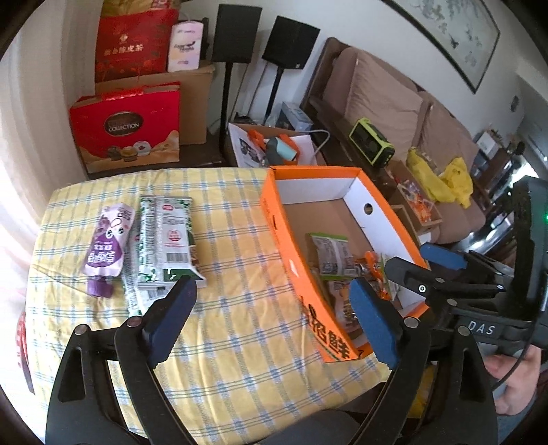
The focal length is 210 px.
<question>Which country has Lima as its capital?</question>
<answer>Peru</answer>
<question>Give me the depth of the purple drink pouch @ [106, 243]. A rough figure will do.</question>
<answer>That's 20 centimetres.</answer>
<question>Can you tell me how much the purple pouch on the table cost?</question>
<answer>Can't tell its price from the photo</answer>
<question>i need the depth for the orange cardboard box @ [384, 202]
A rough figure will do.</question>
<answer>It's roughly 30 centimetres from the lens.</answer>
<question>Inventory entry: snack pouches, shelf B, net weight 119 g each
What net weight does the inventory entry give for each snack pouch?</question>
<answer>119 g</answer>
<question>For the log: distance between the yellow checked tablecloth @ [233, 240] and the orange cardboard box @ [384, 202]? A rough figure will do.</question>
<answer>Somewhere around 24 centimetres.</answer>
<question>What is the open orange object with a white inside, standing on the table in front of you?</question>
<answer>A cardboard box</answer>
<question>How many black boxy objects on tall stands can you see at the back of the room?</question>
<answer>Two</answer>
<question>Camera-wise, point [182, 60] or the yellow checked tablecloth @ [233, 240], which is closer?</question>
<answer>the yellow checked tablecloth @ [233, 240]</answer>
